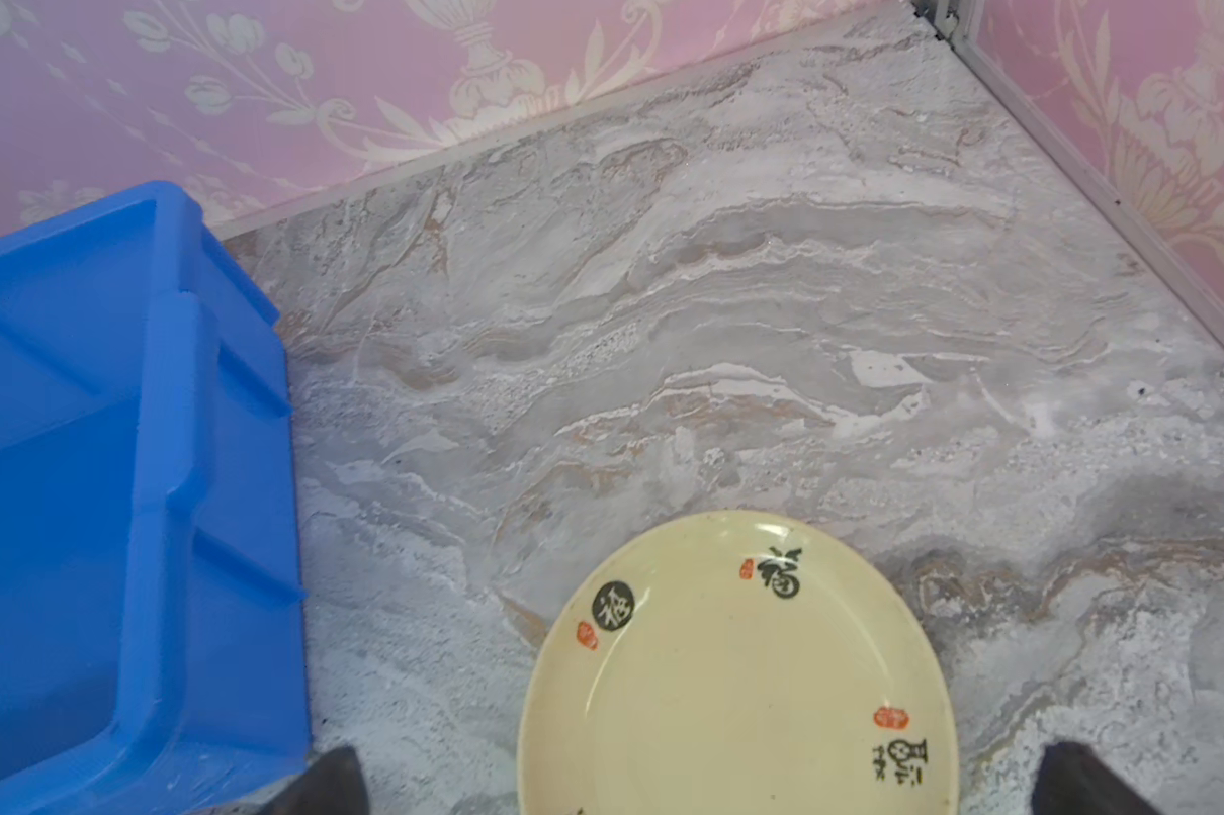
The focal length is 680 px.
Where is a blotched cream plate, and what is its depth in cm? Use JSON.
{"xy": [735, 741], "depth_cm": 25.3}
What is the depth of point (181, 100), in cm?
40.6
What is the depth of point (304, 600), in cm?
30.2
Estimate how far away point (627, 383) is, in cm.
34.0
